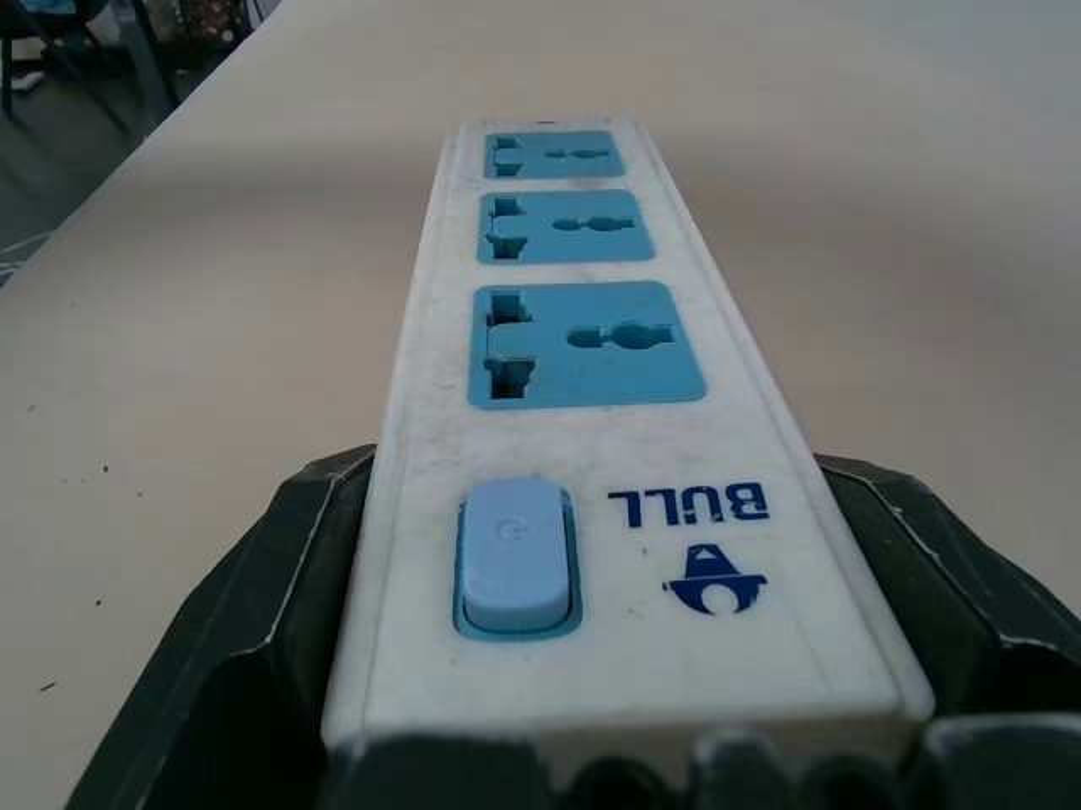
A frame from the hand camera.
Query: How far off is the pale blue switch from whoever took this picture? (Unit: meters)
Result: Roughly 0.065 meters
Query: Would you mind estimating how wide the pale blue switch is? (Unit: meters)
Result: Roughly 0.010 meters
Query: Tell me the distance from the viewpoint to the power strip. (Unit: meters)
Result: Roughly 0.080 meters
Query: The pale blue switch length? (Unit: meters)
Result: Roughly 0.016 meters
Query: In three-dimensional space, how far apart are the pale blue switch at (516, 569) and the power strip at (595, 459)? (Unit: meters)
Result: Roughly 0.019 meters
